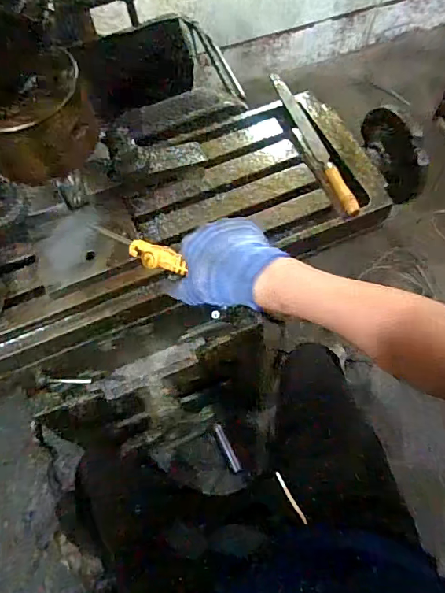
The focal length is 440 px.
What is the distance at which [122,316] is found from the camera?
0.640 metres

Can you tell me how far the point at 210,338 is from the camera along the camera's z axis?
70.9cm

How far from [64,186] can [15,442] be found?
103.7cm

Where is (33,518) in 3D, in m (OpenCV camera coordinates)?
(-0.504, 0.591, 1.185)

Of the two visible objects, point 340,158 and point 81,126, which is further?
point 340,158

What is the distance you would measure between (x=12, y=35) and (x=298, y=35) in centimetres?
185.5

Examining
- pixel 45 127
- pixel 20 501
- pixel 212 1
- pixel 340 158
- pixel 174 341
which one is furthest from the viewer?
pixel 212 1

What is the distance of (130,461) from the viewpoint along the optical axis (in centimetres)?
70.1

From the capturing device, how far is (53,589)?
1195 mm

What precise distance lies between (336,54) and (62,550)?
2151 mm

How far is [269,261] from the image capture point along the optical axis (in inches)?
16.50

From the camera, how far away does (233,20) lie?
1719mm

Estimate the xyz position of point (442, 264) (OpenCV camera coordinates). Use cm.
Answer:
(80.4, -11.8, 162.7)

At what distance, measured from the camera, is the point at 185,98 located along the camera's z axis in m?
0.656

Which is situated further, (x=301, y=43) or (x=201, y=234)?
(x=301, y=43)

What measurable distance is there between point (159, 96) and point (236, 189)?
18.4 cm

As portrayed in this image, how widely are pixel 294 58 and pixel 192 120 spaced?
1581mm

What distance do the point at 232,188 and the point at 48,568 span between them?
117.1 centimetres

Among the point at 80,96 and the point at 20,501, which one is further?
the point at 20,501

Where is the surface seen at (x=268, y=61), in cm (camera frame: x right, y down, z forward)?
(20.2, -102.9, 194.6)

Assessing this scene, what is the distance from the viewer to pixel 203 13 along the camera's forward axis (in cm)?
164.2

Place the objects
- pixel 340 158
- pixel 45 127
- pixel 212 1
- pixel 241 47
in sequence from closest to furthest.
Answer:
pixel 45 127, pixel 340 158, pixel 212 1, pixel 241 47

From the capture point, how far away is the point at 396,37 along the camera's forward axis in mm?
2002
